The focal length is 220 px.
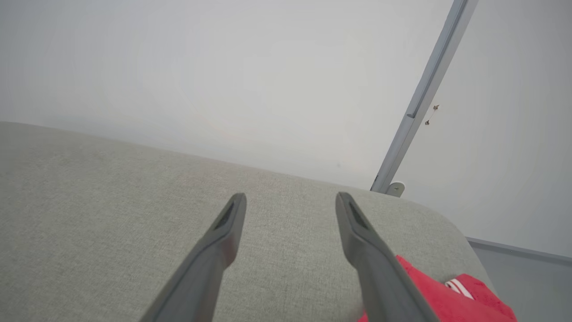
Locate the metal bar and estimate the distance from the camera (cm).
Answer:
[424,94], 45.6 cm

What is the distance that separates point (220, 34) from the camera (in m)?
0.43

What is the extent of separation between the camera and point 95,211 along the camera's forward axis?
10.91 inches

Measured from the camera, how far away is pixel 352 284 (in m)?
0.25

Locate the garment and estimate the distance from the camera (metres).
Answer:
(451, 302), 0.204 metres

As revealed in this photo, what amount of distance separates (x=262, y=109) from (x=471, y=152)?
0.51 meters

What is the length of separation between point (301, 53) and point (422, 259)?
0.40m

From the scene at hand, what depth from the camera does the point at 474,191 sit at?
58.7 centimetres

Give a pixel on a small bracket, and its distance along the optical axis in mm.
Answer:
[395, 188], 622 mm

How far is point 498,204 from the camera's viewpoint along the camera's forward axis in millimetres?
596

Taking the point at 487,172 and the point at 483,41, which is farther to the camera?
the point at 487,172

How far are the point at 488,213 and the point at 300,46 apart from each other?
69.6 centimetres

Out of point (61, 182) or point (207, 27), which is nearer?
point (61, 182)

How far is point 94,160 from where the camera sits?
14.49 inches

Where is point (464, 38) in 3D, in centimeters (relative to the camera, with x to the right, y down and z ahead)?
(32.6, -22.5, 39.1)

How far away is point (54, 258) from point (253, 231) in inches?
8.44

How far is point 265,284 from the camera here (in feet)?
0.76

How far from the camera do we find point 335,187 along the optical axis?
0.40 meters

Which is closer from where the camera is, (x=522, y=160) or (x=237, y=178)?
(x=237, y=178)

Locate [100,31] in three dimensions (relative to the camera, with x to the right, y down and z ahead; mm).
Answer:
(-399, -277, 451)
